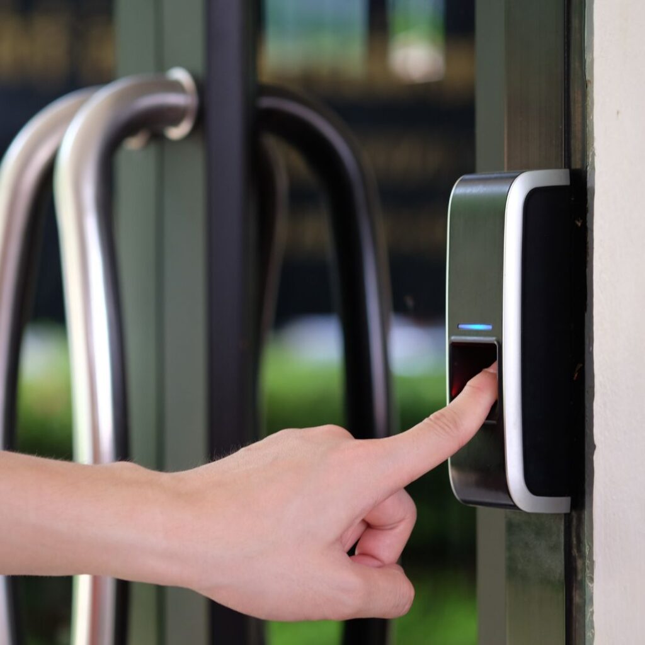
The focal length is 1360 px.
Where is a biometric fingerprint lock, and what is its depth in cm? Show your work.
Position in the image: (513, 334)
Endpoints: (508, 172), (518, 508)
Size in pixels = √((518 − 508)² + (508 − 172)²) = 336 px
Actual size ≈ 15.5 cm
Distance = focal length × actual size ÷ size in pixels = 1360 × 15.5 ÷ 336 = 62.7 cm
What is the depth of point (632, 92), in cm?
61.7
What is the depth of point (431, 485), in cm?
89.3
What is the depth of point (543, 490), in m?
0.630
